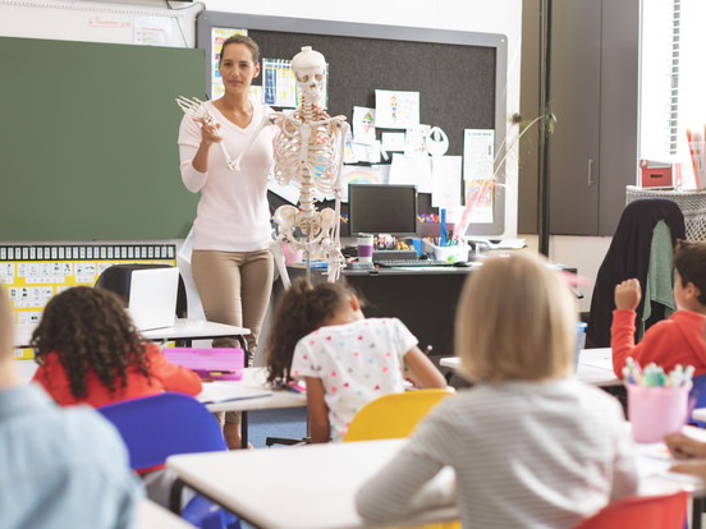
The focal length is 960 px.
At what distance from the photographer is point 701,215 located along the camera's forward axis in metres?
4.90

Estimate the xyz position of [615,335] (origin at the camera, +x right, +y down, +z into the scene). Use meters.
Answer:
(0.77, 0.21, 2.84)

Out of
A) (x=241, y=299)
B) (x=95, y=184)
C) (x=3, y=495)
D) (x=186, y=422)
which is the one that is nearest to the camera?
(x=3, y=495)

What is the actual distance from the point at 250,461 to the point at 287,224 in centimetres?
244

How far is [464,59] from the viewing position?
6.05 m

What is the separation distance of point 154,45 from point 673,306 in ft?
9.76

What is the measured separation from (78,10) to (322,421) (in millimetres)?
3384

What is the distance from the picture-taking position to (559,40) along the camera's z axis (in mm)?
6613

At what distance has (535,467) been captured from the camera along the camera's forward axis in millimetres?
1386

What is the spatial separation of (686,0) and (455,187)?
1.87 metres

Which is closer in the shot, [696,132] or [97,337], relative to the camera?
[97,337]

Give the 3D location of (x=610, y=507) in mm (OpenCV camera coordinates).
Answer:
(360, 341, 1355)

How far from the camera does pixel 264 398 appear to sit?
8.18 ft

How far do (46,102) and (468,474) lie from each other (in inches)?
162

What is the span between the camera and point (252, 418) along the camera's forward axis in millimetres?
5127

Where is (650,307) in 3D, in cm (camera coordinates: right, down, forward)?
(129, 19, 420)

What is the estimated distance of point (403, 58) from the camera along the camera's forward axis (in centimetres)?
587

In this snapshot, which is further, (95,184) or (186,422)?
(95,184)

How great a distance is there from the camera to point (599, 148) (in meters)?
6.51

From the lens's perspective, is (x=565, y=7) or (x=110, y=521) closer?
(x=110, y=521)

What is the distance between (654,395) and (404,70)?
14.1 ft

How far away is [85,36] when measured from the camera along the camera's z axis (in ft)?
16.5

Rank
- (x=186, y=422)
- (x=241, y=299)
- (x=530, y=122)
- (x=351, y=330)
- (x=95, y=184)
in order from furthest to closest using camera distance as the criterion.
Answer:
(x=530, y=122), (x=95, y=184), (x=241, y=299), (x=351, y=330), (x=186, y=422)
